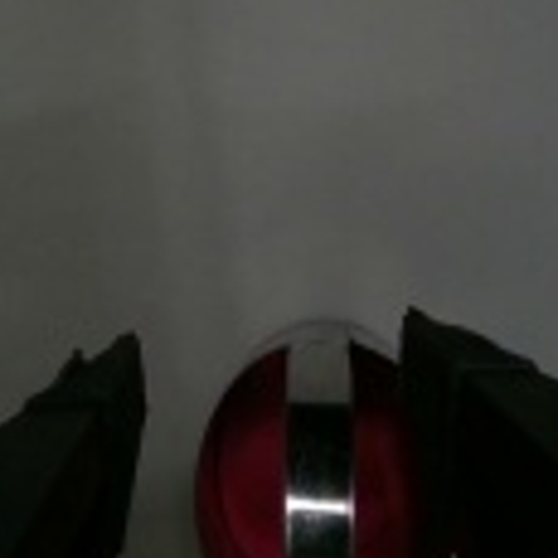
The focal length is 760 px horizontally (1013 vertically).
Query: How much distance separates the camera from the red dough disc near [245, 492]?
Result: 172 mm.
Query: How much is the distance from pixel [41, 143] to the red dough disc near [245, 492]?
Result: 79 mm.
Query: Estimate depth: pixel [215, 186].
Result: 180 mm.
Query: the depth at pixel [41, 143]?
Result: 181 mm.
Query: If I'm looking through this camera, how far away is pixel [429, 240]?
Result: 179 mm.
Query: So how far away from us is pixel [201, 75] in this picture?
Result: 180 mm.
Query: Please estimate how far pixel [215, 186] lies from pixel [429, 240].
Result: 51 mm.
